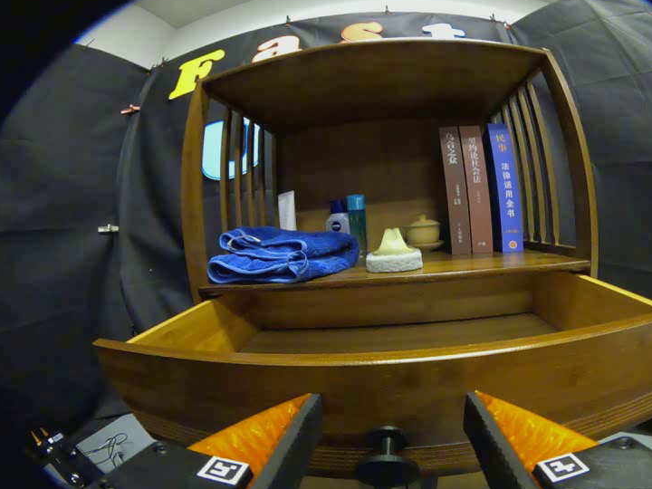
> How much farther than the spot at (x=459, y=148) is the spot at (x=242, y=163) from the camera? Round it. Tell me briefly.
Looks like 7 centimeters.
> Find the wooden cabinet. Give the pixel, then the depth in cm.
(x=388, y=215), 65 centimeters
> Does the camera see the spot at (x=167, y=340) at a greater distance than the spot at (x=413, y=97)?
no
